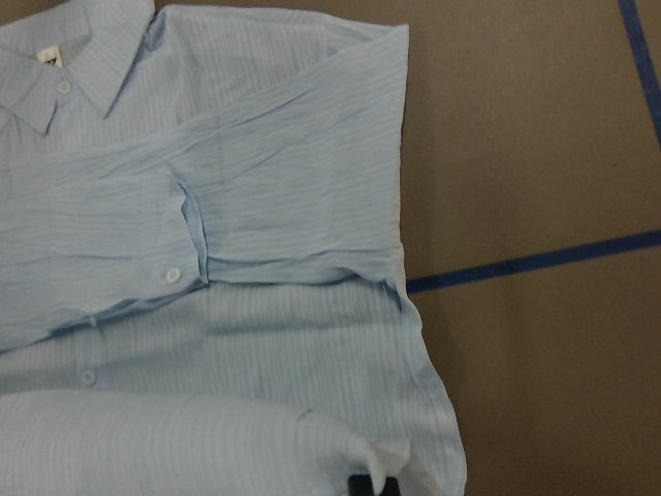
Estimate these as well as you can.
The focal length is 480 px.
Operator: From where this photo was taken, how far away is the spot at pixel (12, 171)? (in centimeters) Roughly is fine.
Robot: 44 cm
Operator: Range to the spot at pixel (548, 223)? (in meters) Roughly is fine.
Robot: 0.32 m
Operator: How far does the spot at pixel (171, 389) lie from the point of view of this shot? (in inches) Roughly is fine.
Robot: 15 in
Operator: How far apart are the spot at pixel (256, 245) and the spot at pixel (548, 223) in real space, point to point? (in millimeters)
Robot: 209 mm
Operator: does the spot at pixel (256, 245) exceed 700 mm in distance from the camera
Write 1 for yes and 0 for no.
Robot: 0
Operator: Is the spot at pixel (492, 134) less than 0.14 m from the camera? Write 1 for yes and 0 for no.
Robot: 0
